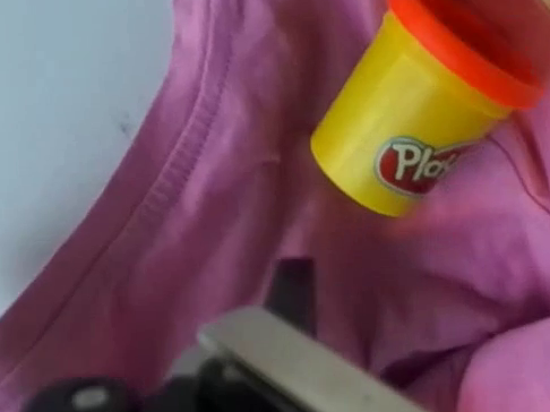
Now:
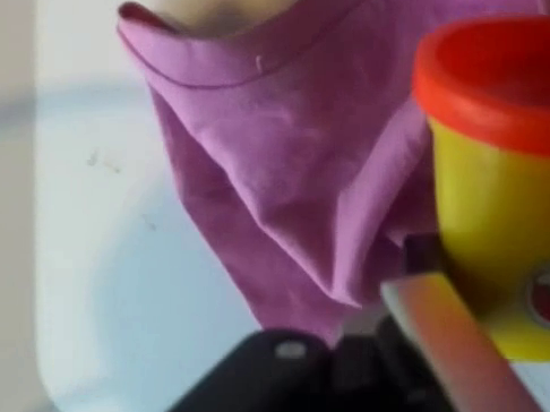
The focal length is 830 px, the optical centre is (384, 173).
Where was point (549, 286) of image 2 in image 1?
moved
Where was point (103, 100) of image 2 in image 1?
out of view
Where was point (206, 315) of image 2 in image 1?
out of view
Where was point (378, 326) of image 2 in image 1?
on the gripper
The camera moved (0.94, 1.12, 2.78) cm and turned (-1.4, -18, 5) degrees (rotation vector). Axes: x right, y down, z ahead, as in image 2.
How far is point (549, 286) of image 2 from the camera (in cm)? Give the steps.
Match in image 1: it moved, so can't triangulate
Depth ≈ 14.4 cm
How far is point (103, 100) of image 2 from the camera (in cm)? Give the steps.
Match in image 1: out of view, so can't triangulate
Depth ≈ 24.3 cm
